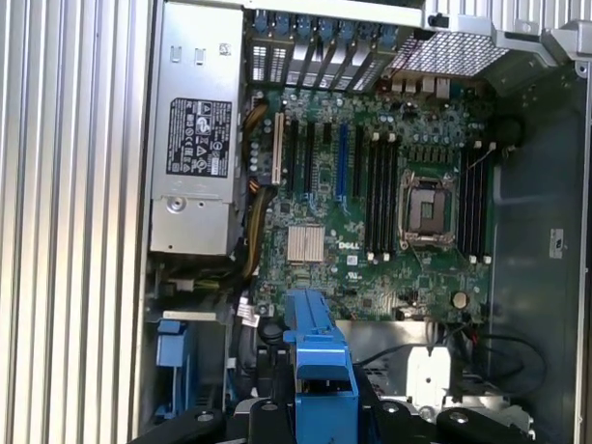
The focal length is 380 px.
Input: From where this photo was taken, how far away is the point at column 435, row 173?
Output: 50.0 centimeters
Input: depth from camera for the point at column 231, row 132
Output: 32.2 centimeters
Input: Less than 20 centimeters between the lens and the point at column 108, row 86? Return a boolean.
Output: false
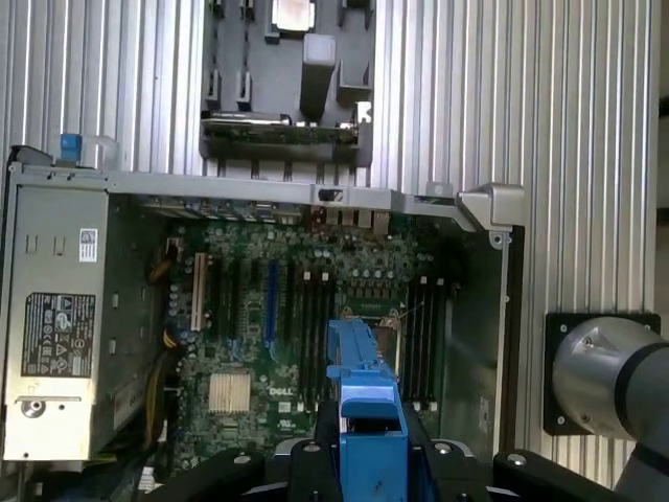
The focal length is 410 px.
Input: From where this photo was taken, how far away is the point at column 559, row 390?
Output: 52.4 centimeters
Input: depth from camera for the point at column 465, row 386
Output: 43.8 centimeters
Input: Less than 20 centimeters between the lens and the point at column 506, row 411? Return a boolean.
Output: false
